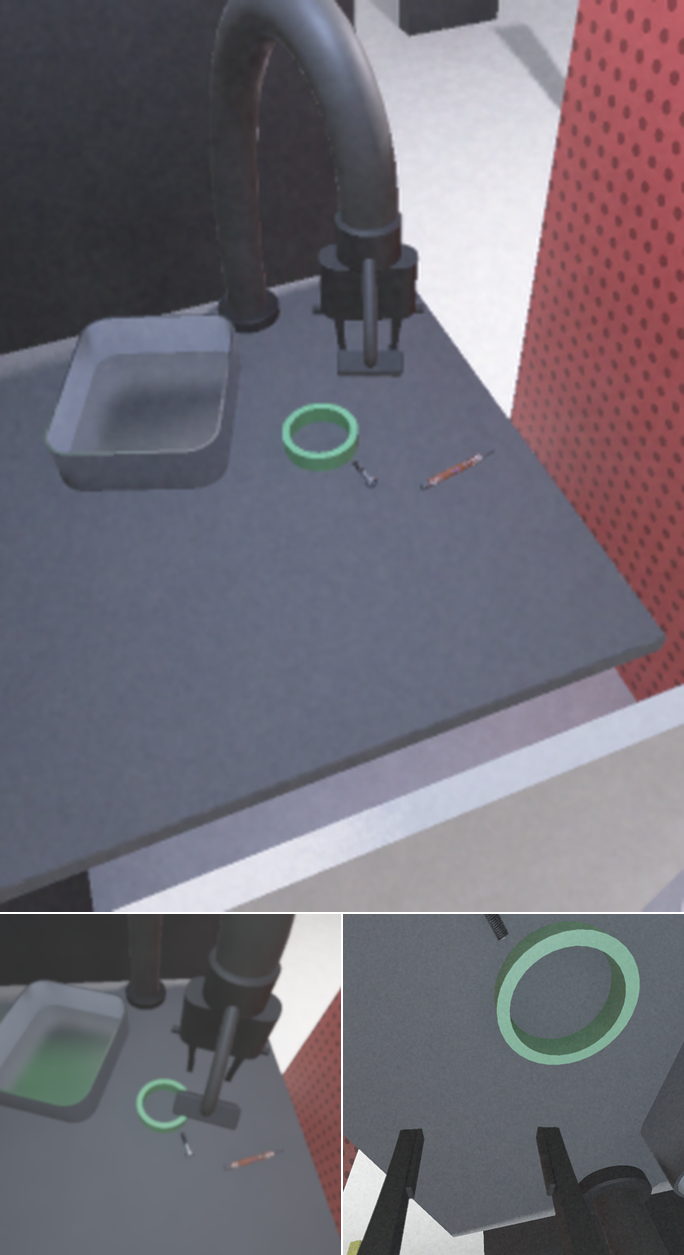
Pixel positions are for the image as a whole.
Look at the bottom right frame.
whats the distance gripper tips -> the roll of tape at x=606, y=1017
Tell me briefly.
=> 0.144 meters.
